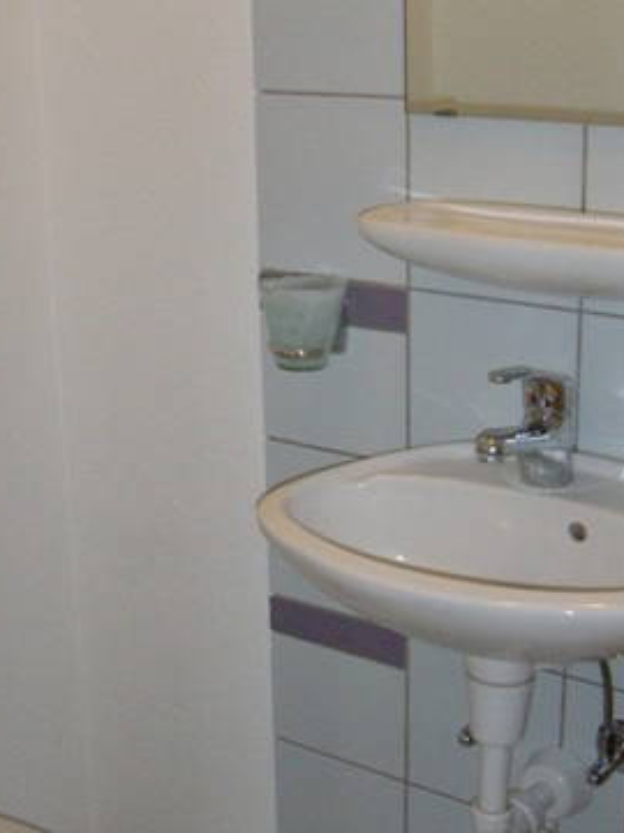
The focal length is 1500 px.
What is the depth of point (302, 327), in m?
1.57
